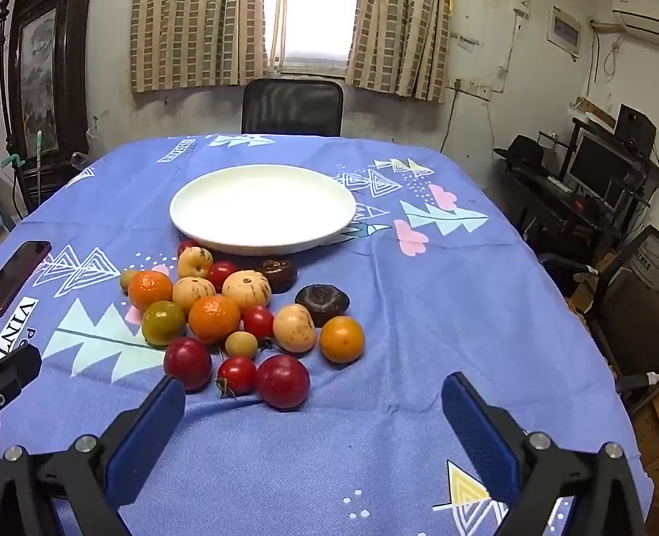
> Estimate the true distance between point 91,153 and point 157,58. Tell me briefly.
I'd say 572 mm.
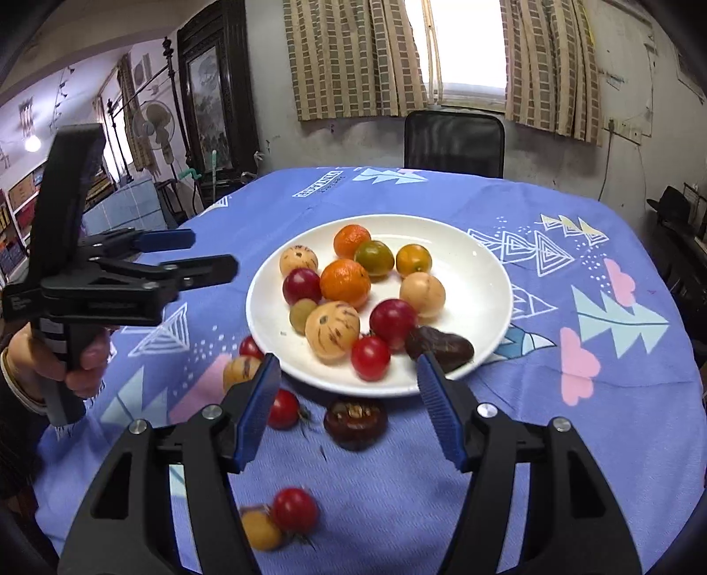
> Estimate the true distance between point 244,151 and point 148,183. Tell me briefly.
I'd say 671 mm.
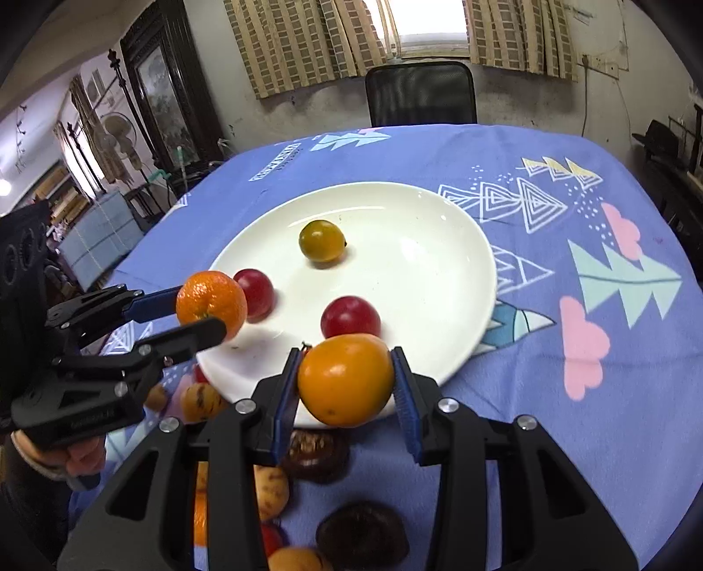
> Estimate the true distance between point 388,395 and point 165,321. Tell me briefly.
I'd say 286 mm.
